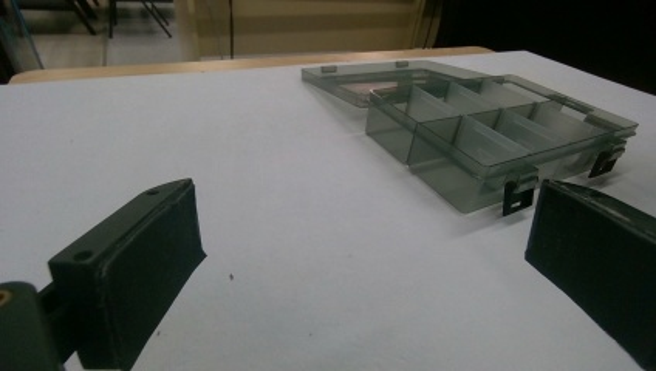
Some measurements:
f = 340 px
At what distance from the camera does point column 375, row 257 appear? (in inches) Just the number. 8
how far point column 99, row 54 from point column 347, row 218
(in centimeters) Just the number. 275
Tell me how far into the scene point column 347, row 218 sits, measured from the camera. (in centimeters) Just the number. 22
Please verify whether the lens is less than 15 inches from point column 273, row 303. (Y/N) Y
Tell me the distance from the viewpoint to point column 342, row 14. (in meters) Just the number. 1.63
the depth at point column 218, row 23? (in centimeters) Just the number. 141
